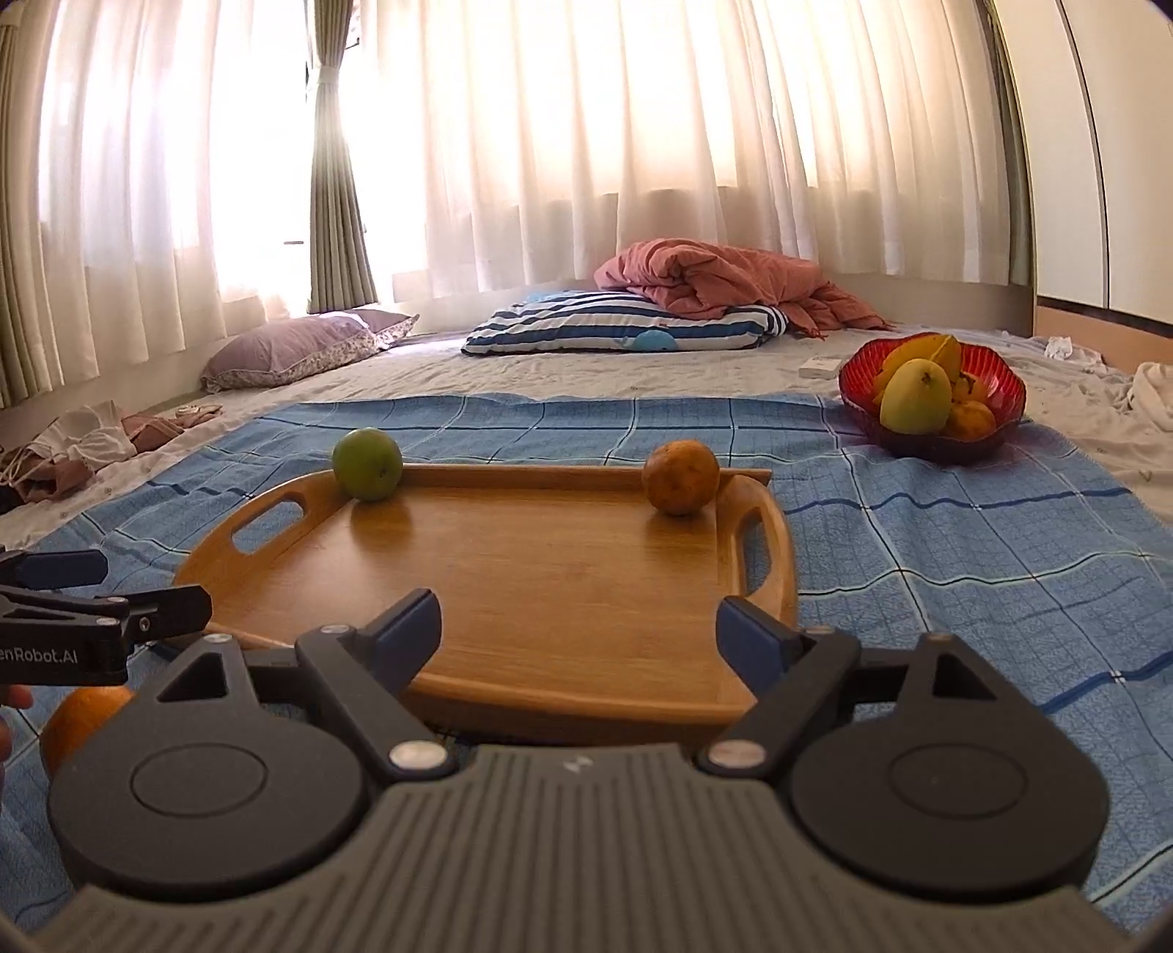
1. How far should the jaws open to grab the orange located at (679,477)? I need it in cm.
Close to 5.2 cm.
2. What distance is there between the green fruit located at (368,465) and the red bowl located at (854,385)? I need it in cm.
Close to 49.8 cm.
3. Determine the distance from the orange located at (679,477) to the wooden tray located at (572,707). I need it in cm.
They're about 19.0 cm apart.
